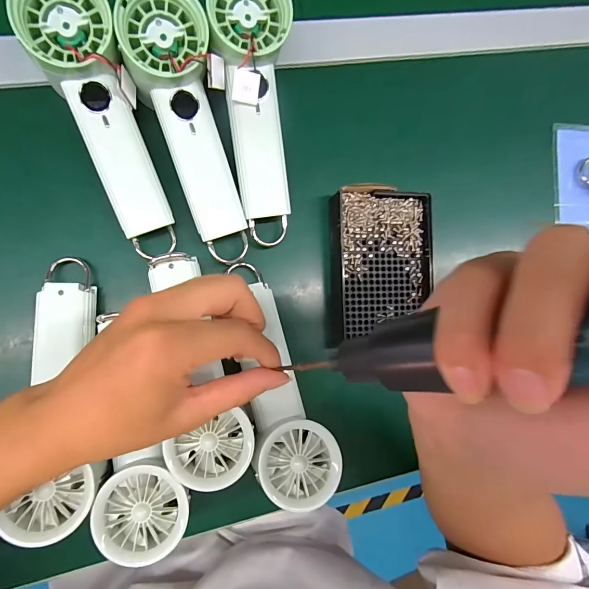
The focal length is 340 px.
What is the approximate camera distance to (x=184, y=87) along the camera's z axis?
261 millimetres

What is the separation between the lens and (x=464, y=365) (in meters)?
0.117

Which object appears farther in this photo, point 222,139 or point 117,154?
point 222,139

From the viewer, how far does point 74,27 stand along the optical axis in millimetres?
233

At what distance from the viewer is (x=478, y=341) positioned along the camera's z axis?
114 mm

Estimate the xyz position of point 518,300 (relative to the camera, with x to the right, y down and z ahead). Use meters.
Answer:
(0.064, 0.002, 0.108)

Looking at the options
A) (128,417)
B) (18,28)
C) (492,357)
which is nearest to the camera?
(492,357)

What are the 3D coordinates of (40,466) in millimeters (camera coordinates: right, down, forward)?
(-126, 85, 149)

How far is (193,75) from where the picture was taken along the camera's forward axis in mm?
261

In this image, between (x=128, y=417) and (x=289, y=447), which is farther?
(x=289, y=447)

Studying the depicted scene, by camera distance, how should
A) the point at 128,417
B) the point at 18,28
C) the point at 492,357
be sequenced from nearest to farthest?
the point at 492,357, the point at 128,417, the point at 18,28

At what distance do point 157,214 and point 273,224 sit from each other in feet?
0.333

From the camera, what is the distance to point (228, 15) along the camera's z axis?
0.867 feet

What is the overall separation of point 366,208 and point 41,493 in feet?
1.093

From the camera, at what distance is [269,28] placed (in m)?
0.275

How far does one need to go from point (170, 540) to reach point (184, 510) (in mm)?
21

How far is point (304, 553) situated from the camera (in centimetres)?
30.2

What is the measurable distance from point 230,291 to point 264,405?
4.90 inches

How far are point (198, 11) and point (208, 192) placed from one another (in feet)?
0.397

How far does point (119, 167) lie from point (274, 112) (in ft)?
0.429

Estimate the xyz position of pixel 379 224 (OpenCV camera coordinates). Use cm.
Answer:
(7.4, -6.2, 32.8)

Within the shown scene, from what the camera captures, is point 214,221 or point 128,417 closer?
point 128,417

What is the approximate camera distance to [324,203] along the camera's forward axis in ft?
1.089
